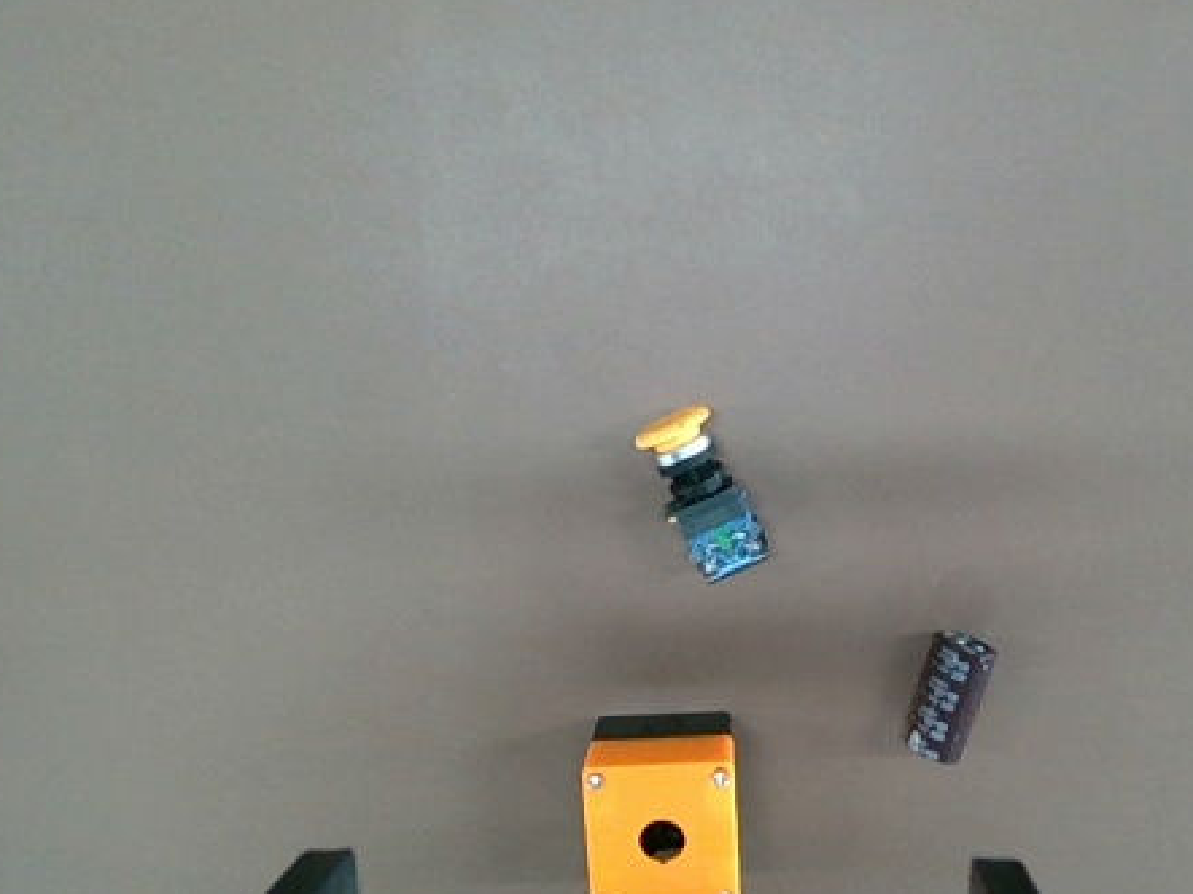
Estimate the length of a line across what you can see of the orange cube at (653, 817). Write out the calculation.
Actual size ~ 7.4 cm
Opposite edges: (581, 821), (737, 813)
Apparent size = sqrt((737 - 581)**2 + (821 - 813)**2) = 156 px
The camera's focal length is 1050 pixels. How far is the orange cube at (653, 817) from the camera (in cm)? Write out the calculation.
Depth = focal length * actual size / apparent size = 1050 * 7.4 / 156 = 49.8 cm
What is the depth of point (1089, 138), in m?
0.496
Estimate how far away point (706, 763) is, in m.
0.489
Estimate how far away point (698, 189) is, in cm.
49.7
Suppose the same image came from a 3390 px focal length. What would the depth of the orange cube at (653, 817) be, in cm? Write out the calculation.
Depth = focal length * actual size / apparent size = 3390 * 7.4 / 156 = 160.8 cm
